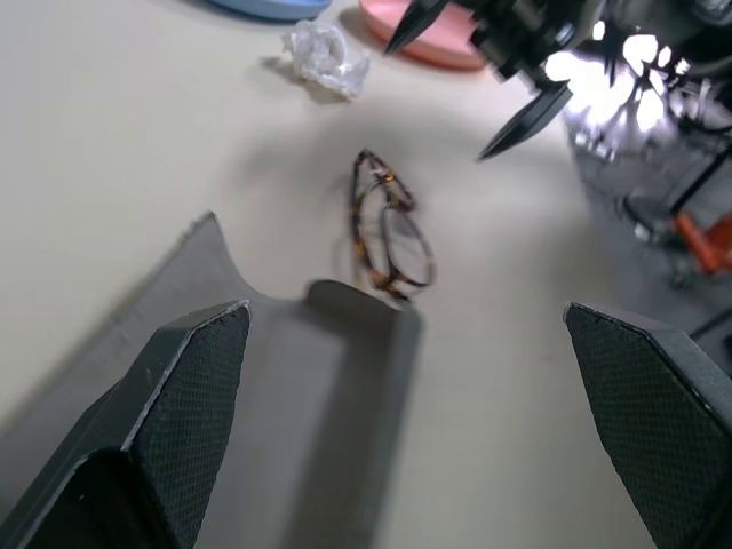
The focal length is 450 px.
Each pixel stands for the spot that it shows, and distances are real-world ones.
pixel x=355, y=28 ↔ pixel x=553, y=95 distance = 0.35 m.
pixel x=553, y=95 or pixel x=355, y=28 in front = Pixel x=553, y=95.
camera depth of pixel x=634, y=364 = 0.08 m.
